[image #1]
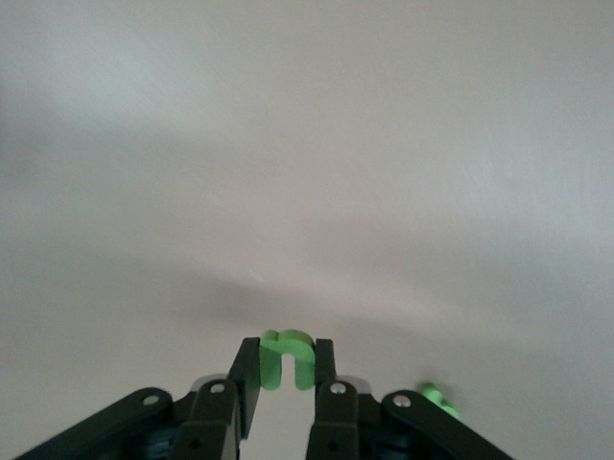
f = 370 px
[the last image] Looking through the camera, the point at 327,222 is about 209 millimeters away.
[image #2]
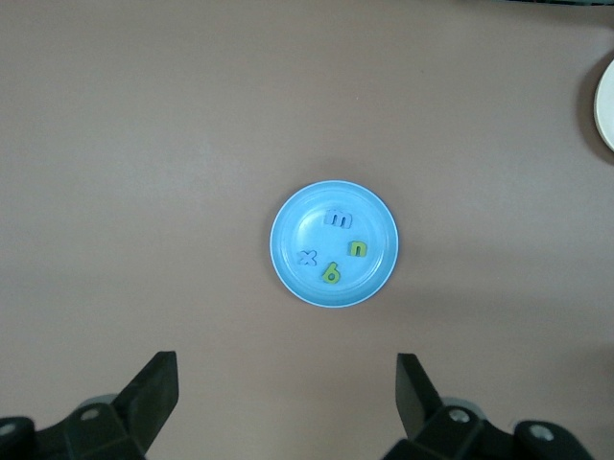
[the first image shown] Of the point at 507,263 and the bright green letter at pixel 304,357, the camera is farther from the point at 507,263.
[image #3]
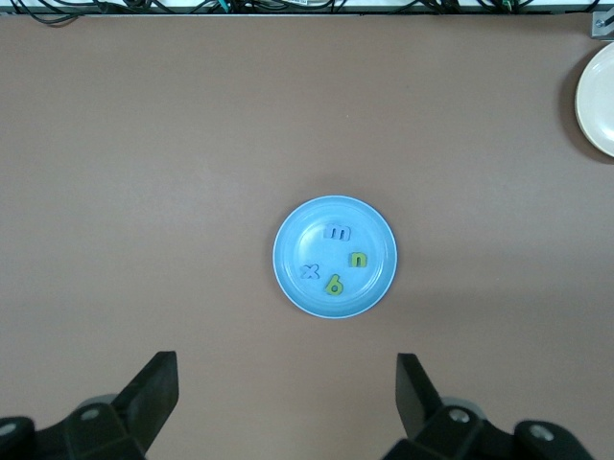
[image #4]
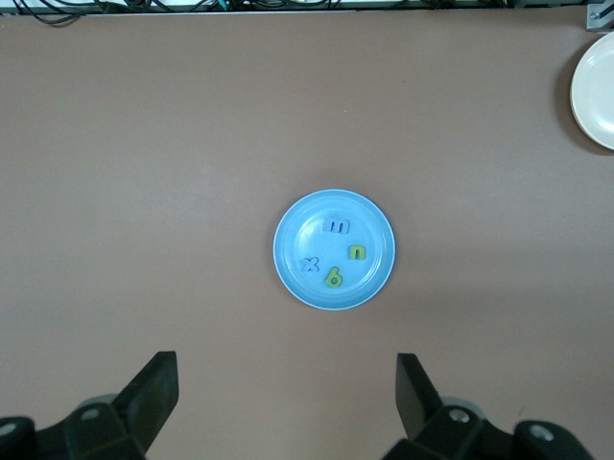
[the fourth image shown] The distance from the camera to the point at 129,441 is 87 millimeters.
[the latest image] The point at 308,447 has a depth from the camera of 648 millimeters.
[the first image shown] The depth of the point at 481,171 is 203 millimeters.
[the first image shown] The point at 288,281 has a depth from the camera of 215 millimeters.
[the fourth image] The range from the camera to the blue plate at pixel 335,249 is 631 millimeters.
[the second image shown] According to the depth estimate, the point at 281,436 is 626 millimeters from the camera.
